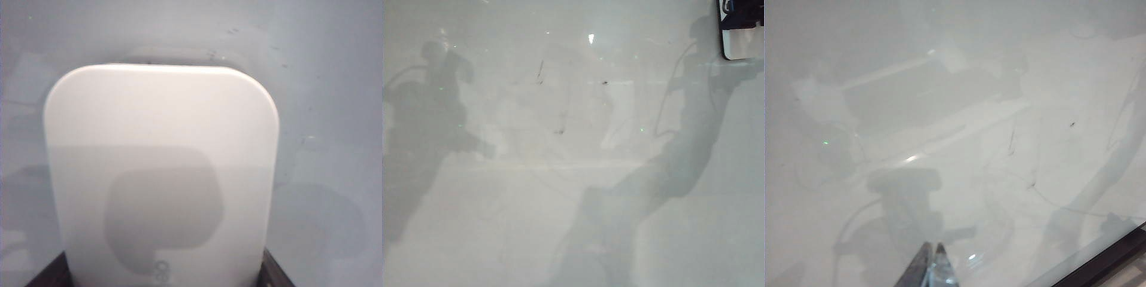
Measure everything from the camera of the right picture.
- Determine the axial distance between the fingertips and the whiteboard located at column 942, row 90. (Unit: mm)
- 225 millimetres.
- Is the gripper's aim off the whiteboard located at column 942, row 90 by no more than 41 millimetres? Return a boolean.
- True
